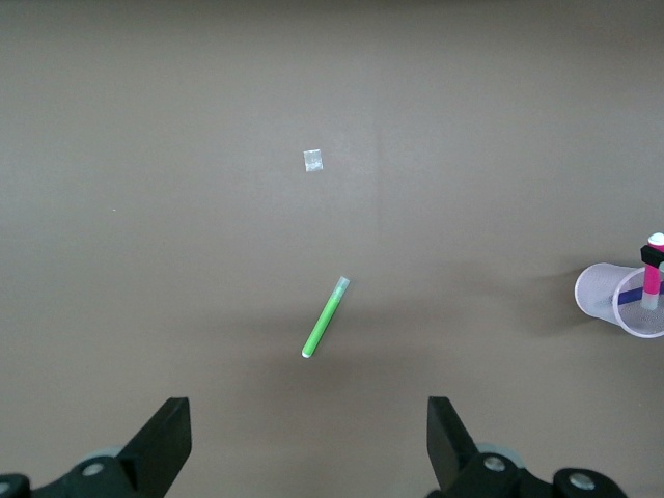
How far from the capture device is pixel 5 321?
0.60 meters

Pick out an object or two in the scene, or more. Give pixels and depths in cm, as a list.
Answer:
- small pale scrap [313,160]: 57.1 cm
- purple pen [630,297]: 51.0 cm

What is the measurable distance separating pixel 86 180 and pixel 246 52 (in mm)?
295

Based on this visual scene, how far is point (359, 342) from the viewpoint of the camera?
595 millimetres

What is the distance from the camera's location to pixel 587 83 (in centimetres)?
55.5

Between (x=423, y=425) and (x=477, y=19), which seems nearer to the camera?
(x=477, y=19)

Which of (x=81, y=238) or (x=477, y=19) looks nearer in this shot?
(x=477, y=19)

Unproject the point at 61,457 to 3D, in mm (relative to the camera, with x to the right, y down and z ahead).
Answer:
(-424, 316, 619)

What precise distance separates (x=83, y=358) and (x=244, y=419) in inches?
10.27

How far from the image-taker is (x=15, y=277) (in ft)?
1.95

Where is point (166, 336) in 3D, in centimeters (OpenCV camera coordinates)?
(-25.2, 12.4, 59.9)

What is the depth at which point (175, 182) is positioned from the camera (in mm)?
578

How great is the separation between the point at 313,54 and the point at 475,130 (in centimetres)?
25.0

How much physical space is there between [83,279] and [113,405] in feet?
0.65

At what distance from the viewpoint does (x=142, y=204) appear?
1.908ft

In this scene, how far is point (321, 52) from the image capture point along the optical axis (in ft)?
1.83

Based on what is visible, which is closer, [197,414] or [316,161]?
[316,161]

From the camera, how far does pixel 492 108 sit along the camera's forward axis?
1.839ft
